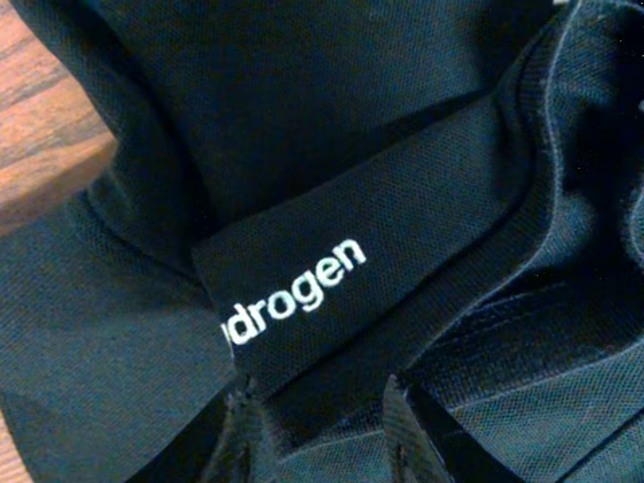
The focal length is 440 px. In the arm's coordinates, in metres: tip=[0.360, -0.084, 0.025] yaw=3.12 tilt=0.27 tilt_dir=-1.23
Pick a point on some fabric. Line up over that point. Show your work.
Fabric: pixel (419, 193)
Spot straight below the gripper: (320, 388)
Offset right in the image ≈ 0.021 m
Offset up in the image ≈ 0.043 m
Image right, in the arm's axes = (cos(yaw), sin(yaw)) = (cos(3.12), sin(3.12)) = (-1.000, 0.022)
Image up, in the arm's axes = (-sin(yaw), cos(yaw)) = (-0.022, -1.000)
Move = offset right * image right + offset up * image up = 0.021 * (-1.000, 0.022) + 0.043 * (-0.022, -1.000) = (-0.022, -0.043) m
New position = tip + move = (0.360, -0.084) + (-0.022, -0.043) = (0.338, -0.127) m
Length of the move = sqrt((-0.022)^2 + (-0.043)^2) = 0.048 m
Lined up to begin with (within 0.02 m)? 0.048 >= 0.02, so no
